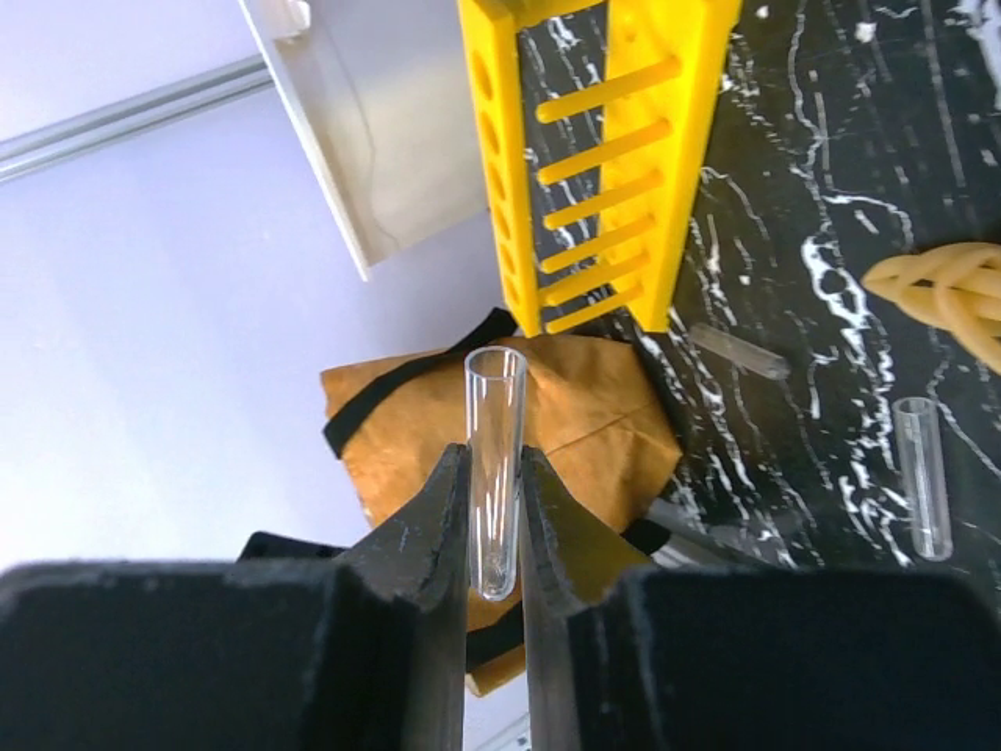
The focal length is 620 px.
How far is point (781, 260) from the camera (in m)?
0.28
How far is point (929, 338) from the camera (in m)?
0.22
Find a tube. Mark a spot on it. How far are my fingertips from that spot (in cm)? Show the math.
Where the fingertips would meet: at (499, 462), depth ≈ 14.9 cm
Tube: at (915, 413), depth ≈ 24.1 cm
Ahead = object depth − fingertip depth = 24.1 − 14.9 = 9.2 cm
Right of the fingertips ≈ 16.4 cm
Down from the fingertips ≈ -0.7 cm
Total distance = √(ahead² + right² + down²) = √(9.2² + 16.4² + (-0.7)²) = 18.8 cm
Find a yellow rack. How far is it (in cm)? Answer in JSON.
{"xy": [659, 89], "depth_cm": 29.3}
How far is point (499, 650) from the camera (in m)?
0.51
